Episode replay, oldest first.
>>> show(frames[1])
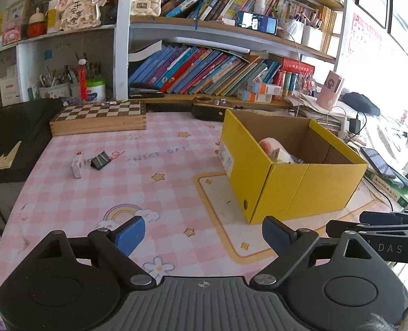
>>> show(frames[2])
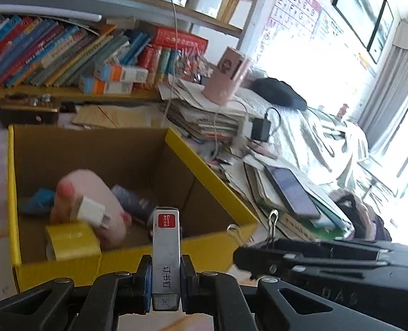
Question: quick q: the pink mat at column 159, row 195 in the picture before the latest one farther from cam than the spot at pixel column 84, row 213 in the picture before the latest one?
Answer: yes

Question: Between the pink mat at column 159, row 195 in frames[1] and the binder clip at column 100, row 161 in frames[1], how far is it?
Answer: Somewhere around 15.8 centimeters.

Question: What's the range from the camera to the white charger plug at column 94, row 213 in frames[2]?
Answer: About 26.9 centimeters.

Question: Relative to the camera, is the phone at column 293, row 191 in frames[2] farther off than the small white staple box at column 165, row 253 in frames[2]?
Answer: yes

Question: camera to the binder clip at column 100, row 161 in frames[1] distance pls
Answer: About 40.6 centimeters from the camera.

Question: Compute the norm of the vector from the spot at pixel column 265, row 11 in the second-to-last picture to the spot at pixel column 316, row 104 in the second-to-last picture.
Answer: Somewhere around 45.2 centimeters.

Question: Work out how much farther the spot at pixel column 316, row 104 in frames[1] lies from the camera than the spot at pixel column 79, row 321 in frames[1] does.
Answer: That's about 74.9 centimeters.

